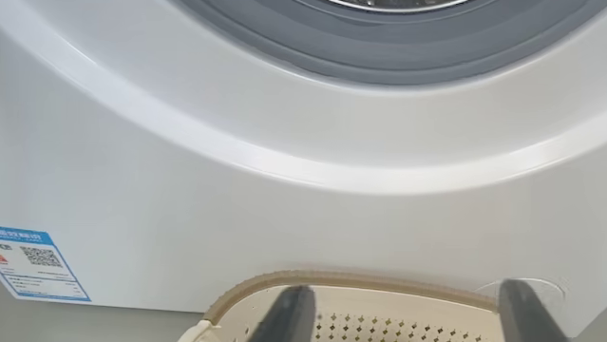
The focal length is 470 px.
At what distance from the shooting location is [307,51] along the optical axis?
0.893 ft

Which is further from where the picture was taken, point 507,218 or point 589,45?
point 507,218

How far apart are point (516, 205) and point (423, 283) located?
10.8cm

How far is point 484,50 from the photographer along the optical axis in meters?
0.254

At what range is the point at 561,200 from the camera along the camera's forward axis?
30.6 cm

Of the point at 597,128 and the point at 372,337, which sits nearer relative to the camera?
the point at 597,128

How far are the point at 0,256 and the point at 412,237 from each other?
32.3 centimetres

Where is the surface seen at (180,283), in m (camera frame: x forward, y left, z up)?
(0.426, 0.102, -0.097)

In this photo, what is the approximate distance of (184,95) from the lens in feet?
0.982

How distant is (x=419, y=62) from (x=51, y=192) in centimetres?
25.7

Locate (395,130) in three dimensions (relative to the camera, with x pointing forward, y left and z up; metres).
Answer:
(0.302, -0.060, 0.026)

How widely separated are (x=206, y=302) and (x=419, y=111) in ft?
0.898

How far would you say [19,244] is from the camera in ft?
1.326

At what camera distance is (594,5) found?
0.225 m

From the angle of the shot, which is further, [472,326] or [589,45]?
[472,326]

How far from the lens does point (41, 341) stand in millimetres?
460

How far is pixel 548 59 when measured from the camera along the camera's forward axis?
252 mm

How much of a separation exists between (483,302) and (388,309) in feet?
0.263

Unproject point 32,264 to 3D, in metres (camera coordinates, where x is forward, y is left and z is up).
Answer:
(0.422, 0.211, -0.076)

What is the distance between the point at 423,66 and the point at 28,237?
31.7cm

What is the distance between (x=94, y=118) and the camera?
30.1cm
